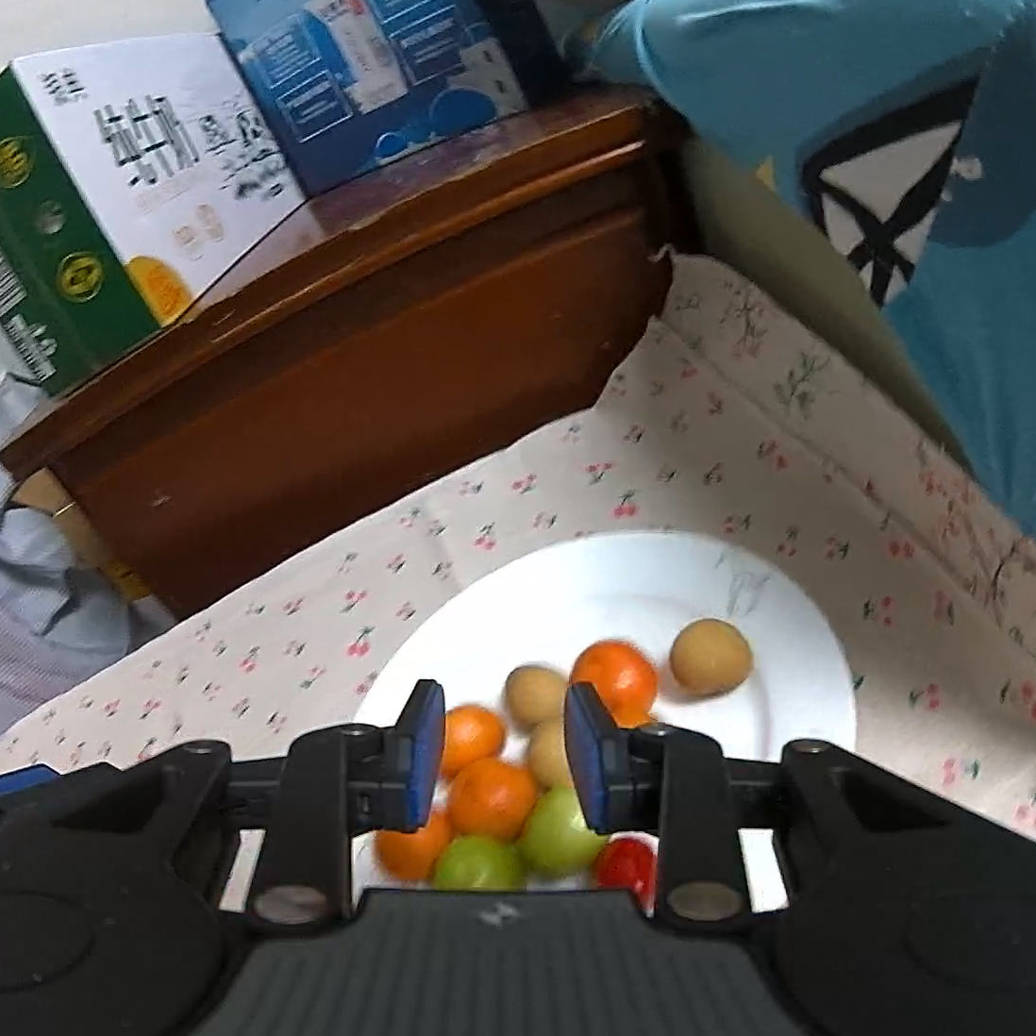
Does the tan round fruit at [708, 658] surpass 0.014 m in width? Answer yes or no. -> Yes
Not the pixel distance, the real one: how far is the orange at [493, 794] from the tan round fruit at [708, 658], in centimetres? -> 8.9 cm
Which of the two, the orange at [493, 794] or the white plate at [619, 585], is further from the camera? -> The white plate
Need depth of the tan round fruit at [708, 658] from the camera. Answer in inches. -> 9.5 in
